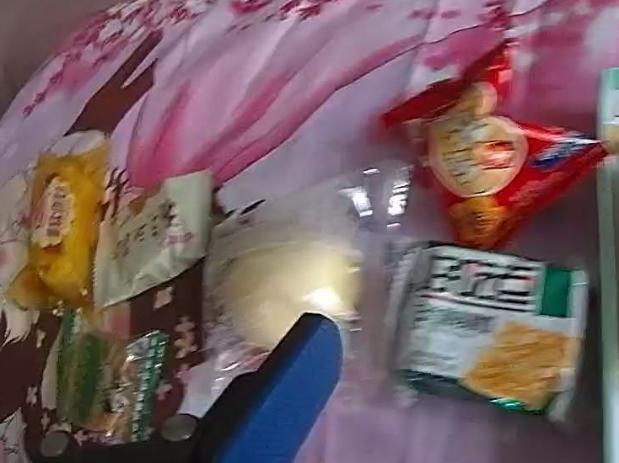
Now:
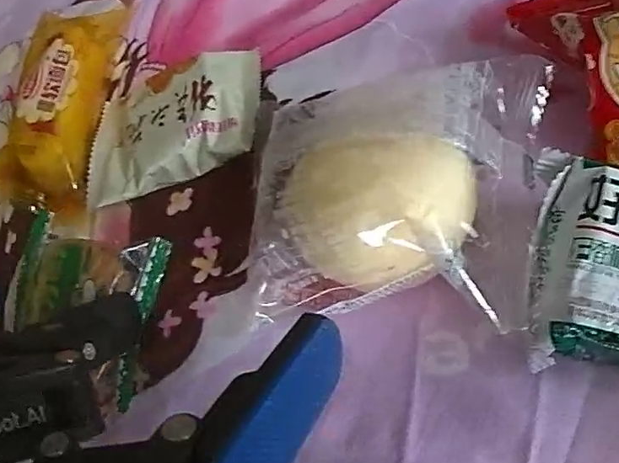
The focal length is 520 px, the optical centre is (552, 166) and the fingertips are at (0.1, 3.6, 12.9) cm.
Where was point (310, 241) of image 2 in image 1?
[237, 322]
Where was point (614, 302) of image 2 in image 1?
[446, 353]
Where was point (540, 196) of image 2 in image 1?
[392, 275]
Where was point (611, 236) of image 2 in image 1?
[442, 301]
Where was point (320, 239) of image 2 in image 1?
[242, 321]
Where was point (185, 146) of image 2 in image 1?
[161, 255]
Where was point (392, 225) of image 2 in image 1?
[285, 308]
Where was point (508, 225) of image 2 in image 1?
[373, 299]
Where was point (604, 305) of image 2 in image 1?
[437, 355]
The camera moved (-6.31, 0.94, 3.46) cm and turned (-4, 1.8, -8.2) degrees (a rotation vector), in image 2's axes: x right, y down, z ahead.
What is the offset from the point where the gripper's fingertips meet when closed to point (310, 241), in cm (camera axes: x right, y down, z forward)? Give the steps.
In image 1: (237, 322)
Lens distortion: too large to triangulate
Depth ≈ 12.4 cm
Right of the camera ≈ -6.3 cm
Down from the camera ≈ 1.9 cm
Offset = (right, down, depth) − fingertips = (-6.3, 1.9, 12.4) − (0.1, 3.6, 12.9) = (-6.4, -1.7, -0.5) cm
Between the fingers? no
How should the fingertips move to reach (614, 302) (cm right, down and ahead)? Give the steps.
In image 1: (446, 353)
Lens distortion: noticeable, but triangulation still works here
Corrected for the turn = (446, 353) rotated by (4, -1.8, 8.2) degrees = (409, 297)
Shift in x = 409 − 614 = -205 px
Pixels from centre = 409 − 552 = -143 px
Depth = (focal length × move right − pixels from centre × move ahead) / shift = (520 × (-6.31) − (-143) × 3.46) / (-205) = (-3281.2 − (-494.78)) / (-205) = -2786.42 / (-205) = 13.6 cm
Right of the camera ≈ 1.7 cm
Down from the camera ≈ 3.7 cm
Offset = (right, down, depth) − fingertips = (1.7, 3.7, 13.6) − (0.1, 3.6, 12.9) = (1.6, 0.1, 0.7) cm
Between the fingers? maybe
